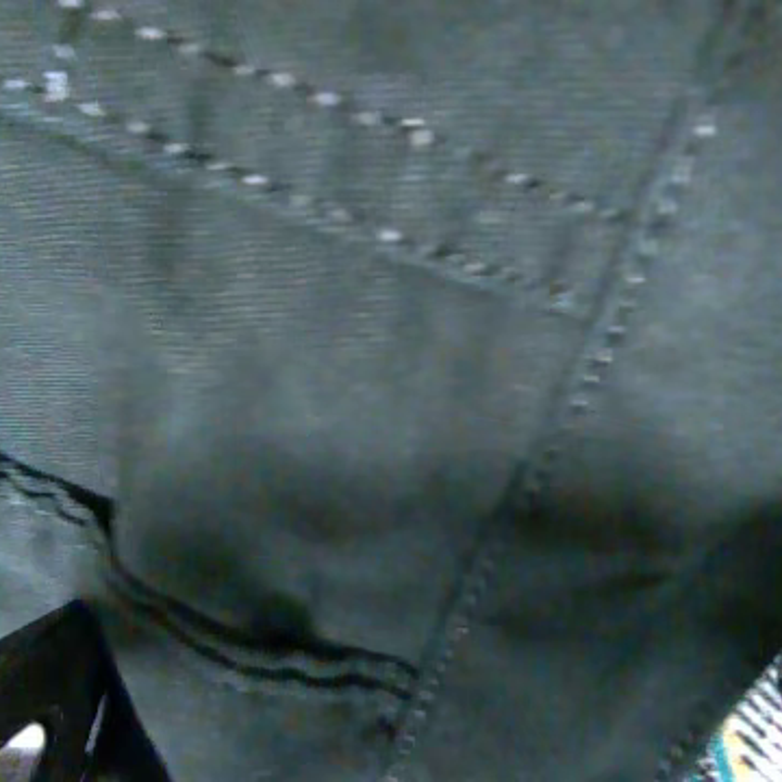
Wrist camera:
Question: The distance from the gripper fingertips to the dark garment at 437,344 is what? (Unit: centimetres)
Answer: 4.3

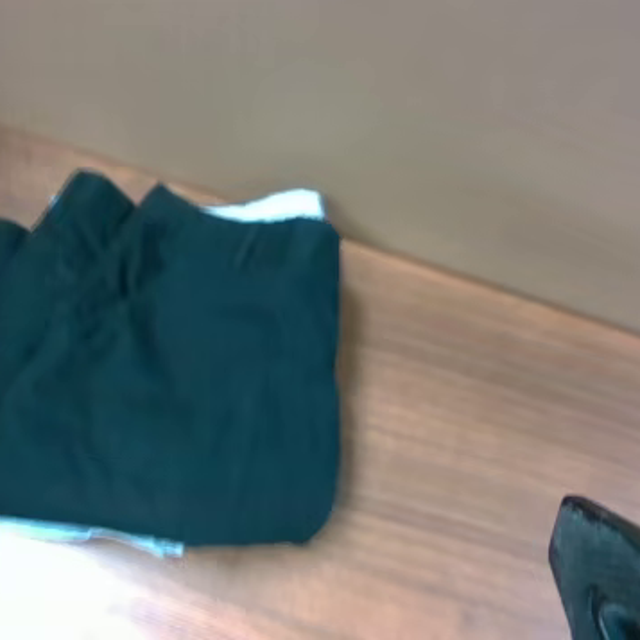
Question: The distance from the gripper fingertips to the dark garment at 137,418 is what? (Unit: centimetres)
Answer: 31.4

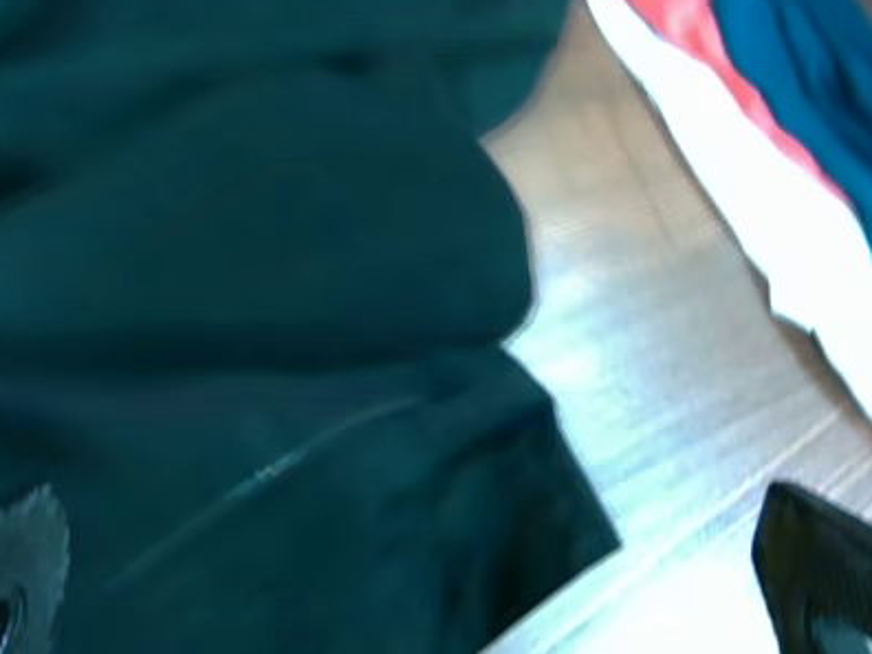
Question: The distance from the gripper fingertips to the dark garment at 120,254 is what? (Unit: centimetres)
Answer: 21.1

